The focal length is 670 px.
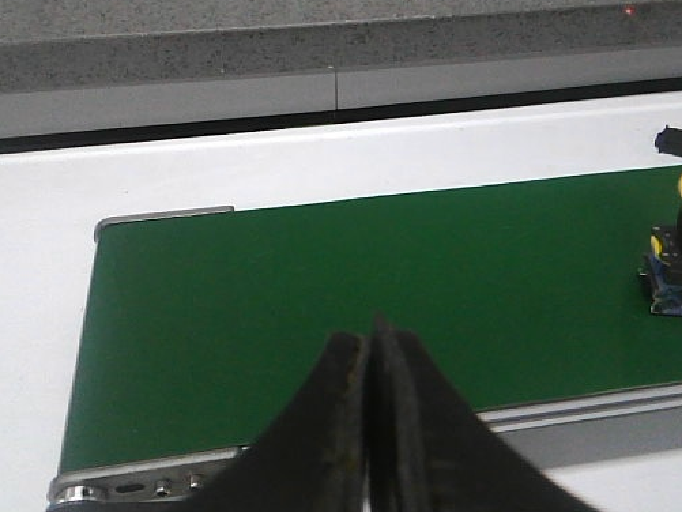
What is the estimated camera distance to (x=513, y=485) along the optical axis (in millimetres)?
71

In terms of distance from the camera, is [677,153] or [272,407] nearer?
[272,407]

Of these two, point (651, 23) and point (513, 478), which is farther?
point (651, 23)

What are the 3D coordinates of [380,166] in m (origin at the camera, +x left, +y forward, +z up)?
(-0.031, 0.527, 0.071)

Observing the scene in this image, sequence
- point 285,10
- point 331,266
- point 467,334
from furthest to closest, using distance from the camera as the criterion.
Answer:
point 285,10 → point 331,266 → point 467,334

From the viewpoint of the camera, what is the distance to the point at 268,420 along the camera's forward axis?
30.6 centimetres

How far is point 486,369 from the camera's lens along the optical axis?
12.61 inches

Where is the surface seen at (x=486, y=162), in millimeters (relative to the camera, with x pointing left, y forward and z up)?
(-117, 528, 75)

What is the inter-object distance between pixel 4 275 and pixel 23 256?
0.060 feet

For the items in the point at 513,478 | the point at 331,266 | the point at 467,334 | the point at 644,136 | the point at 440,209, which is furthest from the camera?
the point at 644,136

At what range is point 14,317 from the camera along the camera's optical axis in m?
0.433

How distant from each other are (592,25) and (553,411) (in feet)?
1.141

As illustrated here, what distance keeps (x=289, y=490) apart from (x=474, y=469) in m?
0.020

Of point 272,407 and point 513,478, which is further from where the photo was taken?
point 272,407

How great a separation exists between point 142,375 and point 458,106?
1.222ft

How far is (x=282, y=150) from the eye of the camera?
21.37 inches

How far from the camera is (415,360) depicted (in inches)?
4.20

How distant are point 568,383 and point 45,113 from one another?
0.439 metres

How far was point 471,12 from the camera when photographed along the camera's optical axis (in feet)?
1.648

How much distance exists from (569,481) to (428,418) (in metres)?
0.301

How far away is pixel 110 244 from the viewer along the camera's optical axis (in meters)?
0.381

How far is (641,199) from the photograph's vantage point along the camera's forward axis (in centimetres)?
39.6

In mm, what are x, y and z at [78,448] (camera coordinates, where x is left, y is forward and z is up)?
(113, 299, -82)
